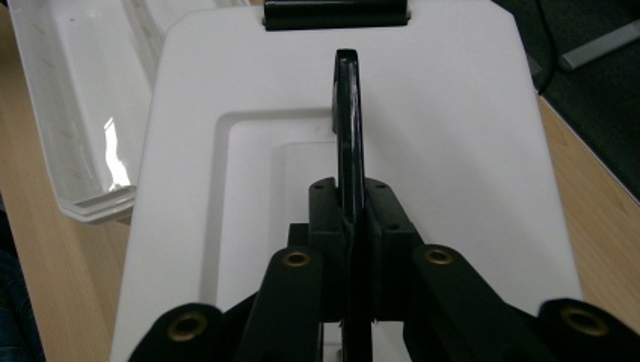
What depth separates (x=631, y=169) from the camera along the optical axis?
1092 mm

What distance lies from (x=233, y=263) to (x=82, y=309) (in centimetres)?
25.5

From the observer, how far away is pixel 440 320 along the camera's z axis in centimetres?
5.9

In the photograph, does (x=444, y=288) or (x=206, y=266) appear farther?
(x=206, y=266)

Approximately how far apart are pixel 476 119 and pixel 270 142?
108mm

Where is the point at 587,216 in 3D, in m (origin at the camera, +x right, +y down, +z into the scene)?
(0.293, 0.038, 0.353)

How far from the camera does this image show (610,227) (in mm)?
350

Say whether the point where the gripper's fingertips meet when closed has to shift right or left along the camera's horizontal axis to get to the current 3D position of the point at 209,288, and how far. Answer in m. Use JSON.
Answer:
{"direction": "left", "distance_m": 0.059}

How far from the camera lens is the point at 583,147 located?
37.9cm

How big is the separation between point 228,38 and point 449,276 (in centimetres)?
18.2

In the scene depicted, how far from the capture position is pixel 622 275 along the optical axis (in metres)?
0.333

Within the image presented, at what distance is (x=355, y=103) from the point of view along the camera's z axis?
97 mm

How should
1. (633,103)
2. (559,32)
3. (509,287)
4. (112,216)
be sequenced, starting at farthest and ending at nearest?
1. (559,32)
2. (633,103)
3. (112,216)
4. (509,287)

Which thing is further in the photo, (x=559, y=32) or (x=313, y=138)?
(x=559, y=32)

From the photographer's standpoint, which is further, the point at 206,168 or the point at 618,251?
the point at 618,251

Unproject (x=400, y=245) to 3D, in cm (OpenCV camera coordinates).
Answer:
(1.9, 1.5, 7.6)

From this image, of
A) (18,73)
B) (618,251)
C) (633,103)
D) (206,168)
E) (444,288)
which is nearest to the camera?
(444,288)

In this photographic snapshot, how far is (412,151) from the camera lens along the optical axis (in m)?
0.166

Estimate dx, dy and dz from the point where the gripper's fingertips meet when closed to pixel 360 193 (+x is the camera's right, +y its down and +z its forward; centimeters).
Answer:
(0.3, -0.5, -2.0)

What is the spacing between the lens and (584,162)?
0.373 metres

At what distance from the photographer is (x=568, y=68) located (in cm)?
119.4

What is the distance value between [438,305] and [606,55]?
1645 millimetres

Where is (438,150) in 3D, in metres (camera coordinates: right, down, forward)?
(0.060, -0.016, 0.165)

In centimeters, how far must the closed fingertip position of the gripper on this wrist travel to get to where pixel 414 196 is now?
5.9

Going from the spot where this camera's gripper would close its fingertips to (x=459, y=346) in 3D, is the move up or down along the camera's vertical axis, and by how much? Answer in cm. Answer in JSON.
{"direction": "down", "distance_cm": 1.8}

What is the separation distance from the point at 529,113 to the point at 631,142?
1.365m

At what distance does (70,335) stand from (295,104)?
315mm
